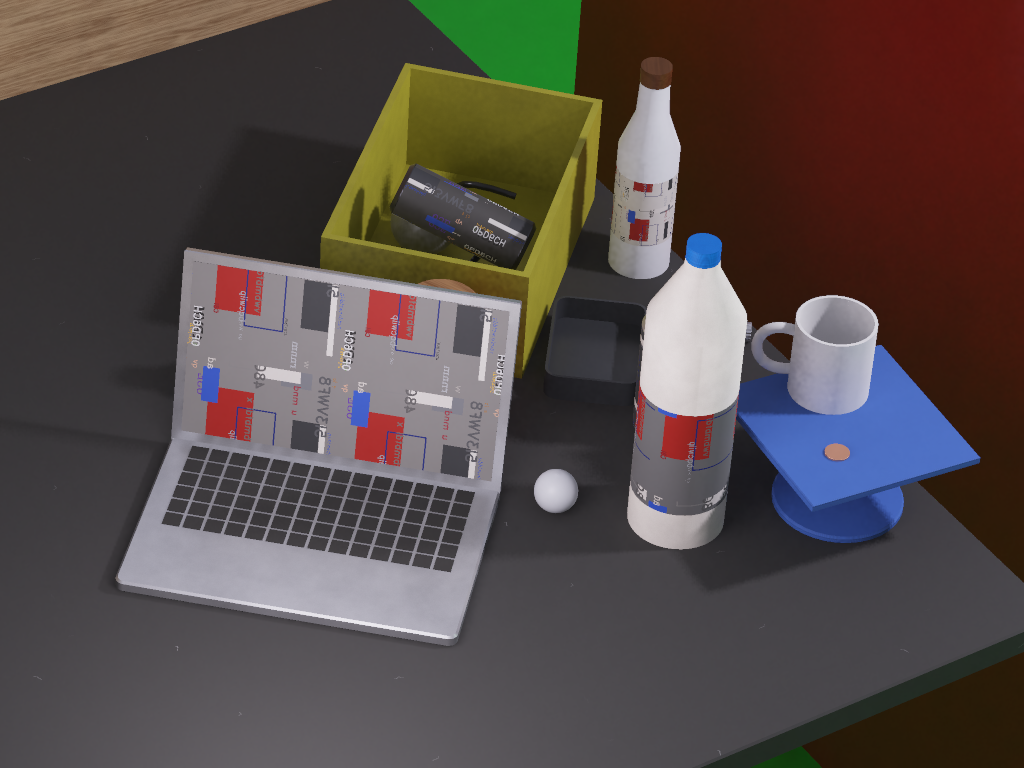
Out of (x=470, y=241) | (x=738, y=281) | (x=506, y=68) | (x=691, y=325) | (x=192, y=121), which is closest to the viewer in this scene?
(x=691, y=325)

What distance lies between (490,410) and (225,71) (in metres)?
0.70

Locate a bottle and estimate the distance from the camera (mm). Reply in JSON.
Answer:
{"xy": [646, 179], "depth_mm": 3878}

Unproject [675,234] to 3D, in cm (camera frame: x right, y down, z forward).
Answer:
(18.2, -16.7, 452.2)

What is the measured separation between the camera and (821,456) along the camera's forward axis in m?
3.61

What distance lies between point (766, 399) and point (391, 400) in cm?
33.9

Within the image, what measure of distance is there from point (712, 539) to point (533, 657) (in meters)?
0.23

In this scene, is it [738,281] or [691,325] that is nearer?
[691,325]

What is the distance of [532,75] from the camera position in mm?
5649

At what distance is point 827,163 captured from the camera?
4207mm

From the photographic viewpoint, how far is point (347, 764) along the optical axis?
3.41 m

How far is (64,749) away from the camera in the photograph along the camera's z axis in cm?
340.6

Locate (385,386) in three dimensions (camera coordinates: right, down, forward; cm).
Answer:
(-11.4, 0.2, 365.3)

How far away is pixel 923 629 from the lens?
3.58m

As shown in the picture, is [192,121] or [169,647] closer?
[169,647]

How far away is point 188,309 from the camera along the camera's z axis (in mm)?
3655

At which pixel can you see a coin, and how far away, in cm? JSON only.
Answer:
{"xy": [837, 452], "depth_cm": 361.6}

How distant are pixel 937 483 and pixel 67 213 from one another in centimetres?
94.7

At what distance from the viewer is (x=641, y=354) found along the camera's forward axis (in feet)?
12.19
